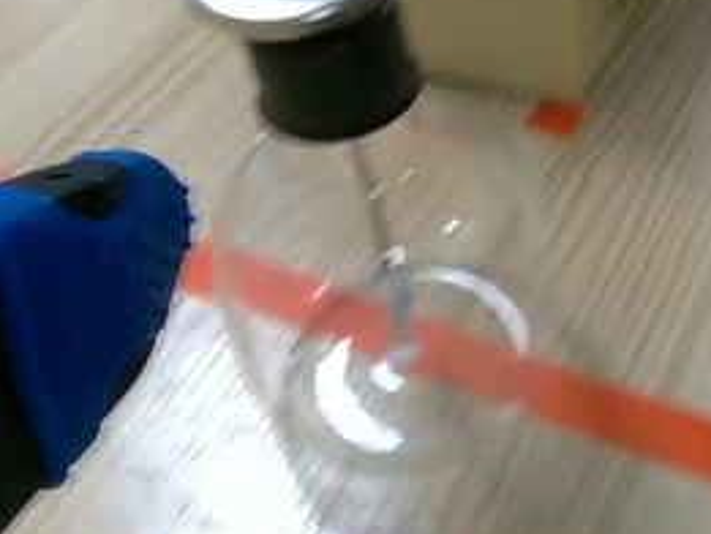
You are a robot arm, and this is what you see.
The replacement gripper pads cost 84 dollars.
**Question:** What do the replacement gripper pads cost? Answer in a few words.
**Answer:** 84 dollars

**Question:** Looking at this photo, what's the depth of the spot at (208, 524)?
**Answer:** Around 0.320 metres

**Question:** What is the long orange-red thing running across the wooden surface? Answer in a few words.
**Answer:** A strip of tape

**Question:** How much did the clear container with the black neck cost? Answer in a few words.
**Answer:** Can't tell from the photo

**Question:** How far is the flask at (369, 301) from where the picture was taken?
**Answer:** Around 0.274 metres

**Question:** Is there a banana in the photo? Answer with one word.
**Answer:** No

